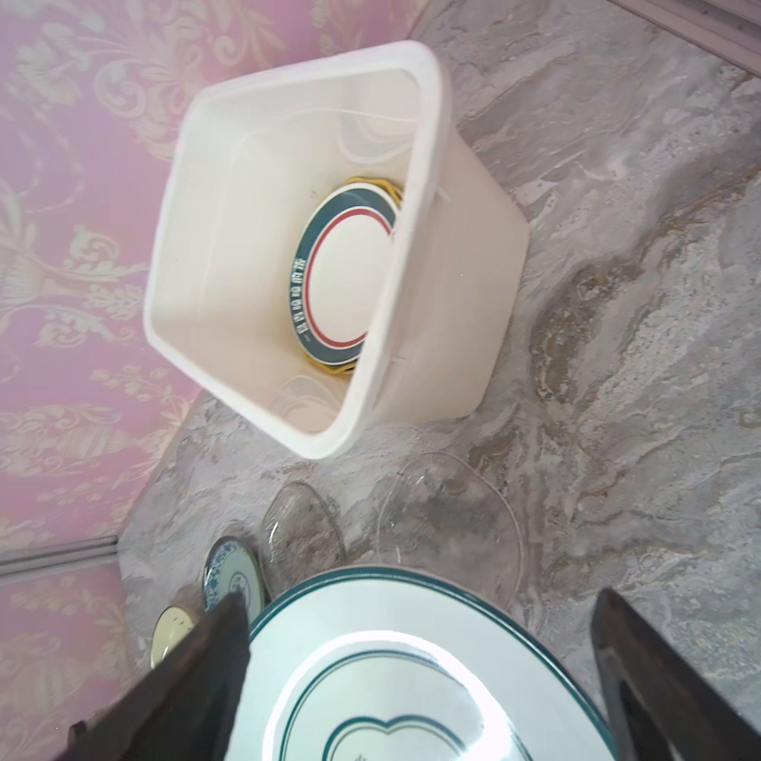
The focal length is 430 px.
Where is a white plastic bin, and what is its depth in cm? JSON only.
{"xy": [284, 130], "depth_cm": 40.2}
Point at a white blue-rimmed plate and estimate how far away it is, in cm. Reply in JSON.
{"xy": [344, 252], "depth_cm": 46.7}
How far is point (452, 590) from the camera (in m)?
0.156
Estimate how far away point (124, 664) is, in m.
0.816
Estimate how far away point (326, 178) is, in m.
0.478
